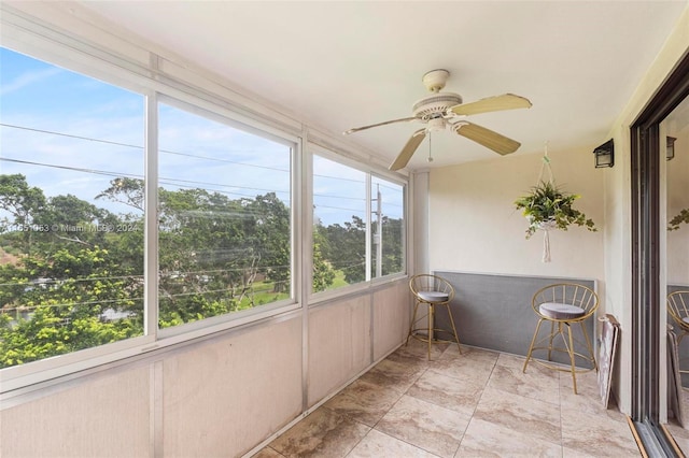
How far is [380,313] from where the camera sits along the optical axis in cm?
355

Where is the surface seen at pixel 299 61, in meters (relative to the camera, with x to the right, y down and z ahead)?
(-0.25, -0.94, 1.67)

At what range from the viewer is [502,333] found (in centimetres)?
371

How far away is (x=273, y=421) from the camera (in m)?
2.16

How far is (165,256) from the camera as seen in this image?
5.39 ft

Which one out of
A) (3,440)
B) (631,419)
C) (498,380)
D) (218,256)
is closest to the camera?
(3,440)

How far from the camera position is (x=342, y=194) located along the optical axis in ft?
10.0

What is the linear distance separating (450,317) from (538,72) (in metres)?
3.05

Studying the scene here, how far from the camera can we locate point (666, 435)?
6.36ft

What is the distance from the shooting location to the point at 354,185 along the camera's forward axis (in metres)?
3.25

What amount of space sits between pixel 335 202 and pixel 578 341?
3.12 metres

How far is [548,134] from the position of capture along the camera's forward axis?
2.91m

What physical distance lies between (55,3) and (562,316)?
401 cm

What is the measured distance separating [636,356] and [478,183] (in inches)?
91.7

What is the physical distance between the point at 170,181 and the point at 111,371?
0.98 metres

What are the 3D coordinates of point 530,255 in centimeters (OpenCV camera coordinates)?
(225, 32, 361)

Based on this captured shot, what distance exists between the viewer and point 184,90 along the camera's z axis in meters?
1.70

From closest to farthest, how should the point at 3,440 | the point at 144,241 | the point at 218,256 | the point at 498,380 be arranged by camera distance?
the point at 3,440
the point at 144,241
the point at 218,256
the point at 498,380

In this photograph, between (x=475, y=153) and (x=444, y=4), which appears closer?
(x=444, y=4)

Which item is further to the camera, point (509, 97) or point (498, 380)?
point (498, 380)

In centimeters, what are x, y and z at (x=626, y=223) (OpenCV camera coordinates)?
(217, -5, 229)

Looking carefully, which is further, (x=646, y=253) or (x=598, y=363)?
(x=598, y=363)

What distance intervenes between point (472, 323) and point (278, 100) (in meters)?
3.51
